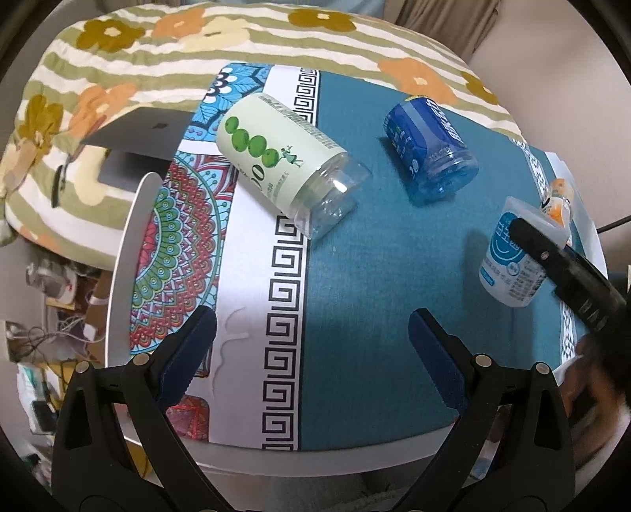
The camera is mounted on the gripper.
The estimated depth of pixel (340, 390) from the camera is 0.153 metres.
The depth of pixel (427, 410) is 0.153 metres.
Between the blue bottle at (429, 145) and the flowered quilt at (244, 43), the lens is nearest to the blue bottle.
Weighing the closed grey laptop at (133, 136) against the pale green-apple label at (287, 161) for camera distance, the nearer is the pale green-apple label.
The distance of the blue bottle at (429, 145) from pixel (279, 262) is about 0.156 metres.
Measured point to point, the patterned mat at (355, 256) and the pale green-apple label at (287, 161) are 0.091 metres apart.
